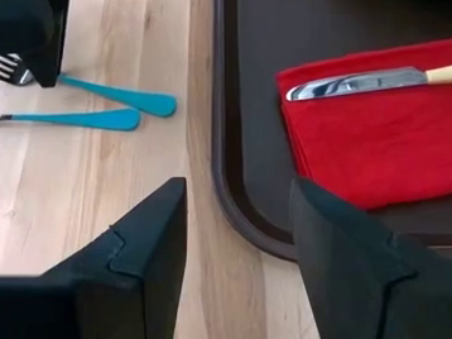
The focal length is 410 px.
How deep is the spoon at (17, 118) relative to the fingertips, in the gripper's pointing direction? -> About 0.233 metres along the axis.
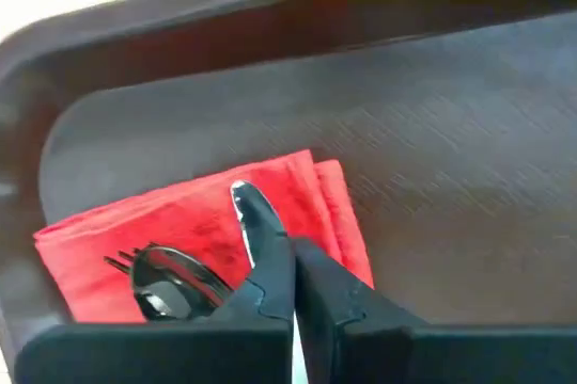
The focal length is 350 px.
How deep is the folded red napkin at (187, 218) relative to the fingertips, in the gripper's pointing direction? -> About 0.009 metres along the axis.
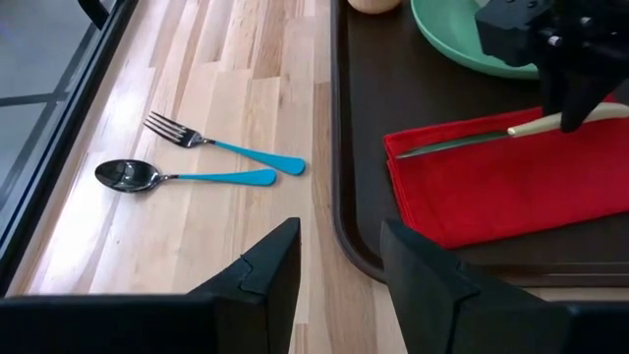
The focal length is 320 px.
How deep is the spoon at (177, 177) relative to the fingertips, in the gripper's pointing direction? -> About 0.238 metres along the axis.
